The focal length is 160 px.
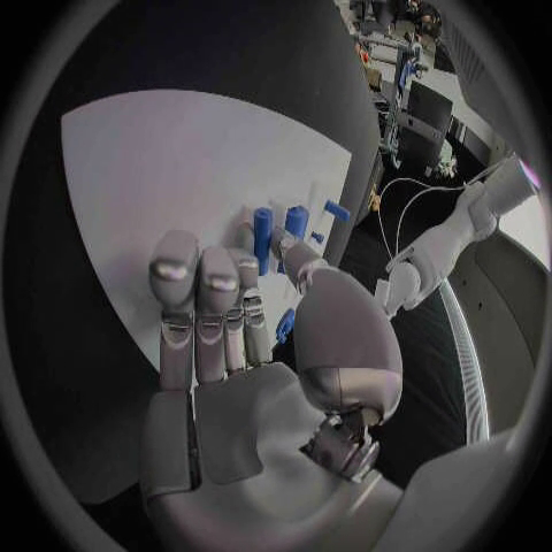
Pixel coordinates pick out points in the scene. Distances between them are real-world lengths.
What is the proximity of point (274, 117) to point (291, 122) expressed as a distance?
0.02 metres

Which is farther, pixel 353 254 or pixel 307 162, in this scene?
pixel 353 254

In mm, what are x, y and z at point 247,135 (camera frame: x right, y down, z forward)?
(-17, -79, 91)

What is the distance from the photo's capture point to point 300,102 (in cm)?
11.0

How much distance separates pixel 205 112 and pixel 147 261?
0.261 feet

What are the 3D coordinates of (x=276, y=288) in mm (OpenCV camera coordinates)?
(7, 16, 236)

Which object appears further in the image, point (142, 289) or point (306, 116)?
point (306, 116)

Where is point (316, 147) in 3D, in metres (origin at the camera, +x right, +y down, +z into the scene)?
(0.054, -0.121, 0.155)

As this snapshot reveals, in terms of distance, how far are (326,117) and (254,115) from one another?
4.62 inches

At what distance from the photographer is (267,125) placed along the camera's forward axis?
9.8cm

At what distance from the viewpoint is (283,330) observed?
348 millimetres

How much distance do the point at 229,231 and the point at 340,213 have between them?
0.18m

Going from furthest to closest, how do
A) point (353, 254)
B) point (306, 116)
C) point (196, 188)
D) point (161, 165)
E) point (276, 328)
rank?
point (353, 254) > point (276, 328) > point (306, 116) > point (196, 188) > point (161, 165)

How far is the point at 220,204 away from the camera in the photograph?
103 mm

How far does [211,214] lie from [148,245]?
45 millimetres

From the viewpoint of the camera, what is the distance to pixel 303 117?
0.12 metres

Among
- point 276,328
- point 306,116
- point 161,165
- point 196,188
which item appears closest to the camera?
point 161,165

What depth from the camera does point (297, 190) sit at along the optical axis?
164 mm

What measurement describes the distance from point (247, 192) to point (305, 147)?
8.2cm

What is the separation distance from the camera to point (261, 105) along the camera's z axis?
8.7 centimetres

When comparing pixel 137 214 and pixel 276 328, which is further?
pixel 276 328

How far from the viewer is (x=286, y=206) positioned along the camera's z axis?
0.16 meters

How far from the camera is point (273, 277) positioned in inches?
8.29
